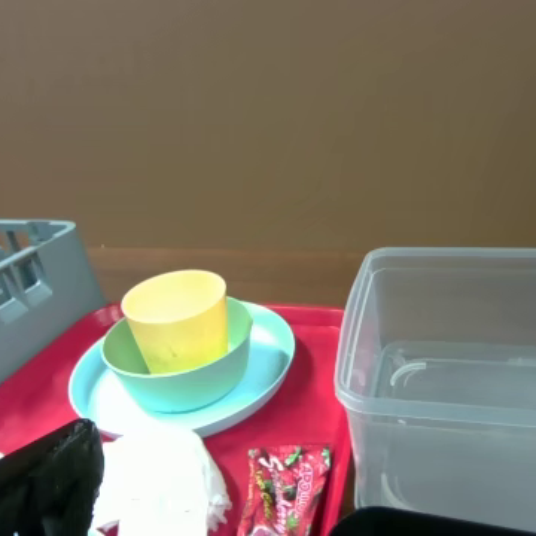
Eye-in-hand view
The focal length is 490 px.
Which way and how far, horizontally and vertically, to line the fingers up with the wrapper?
Left: 27 mm / down: 175 mm
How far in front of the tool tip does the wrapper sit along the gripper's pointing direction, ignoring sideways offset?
~137 mm
